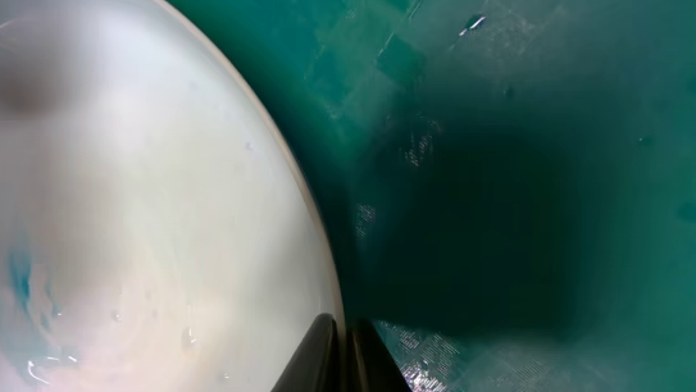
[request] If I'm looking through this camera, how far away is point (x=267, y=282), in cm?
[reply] Approximately 11.3 cm.
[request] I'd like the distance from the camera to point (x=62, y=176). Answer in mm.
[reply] Approximately 126 mm.
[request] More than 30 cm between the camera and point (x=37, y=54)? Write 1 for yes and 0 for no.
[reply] 0
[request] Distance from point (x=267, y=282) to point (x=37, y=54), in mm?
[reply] Approximately 95 mm.
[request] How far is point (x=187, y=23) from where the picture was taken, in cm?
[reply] Approximately 10.7 cm.
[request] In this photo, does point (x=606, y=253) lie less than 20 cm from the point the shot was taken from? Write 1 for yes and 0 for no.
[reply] 1
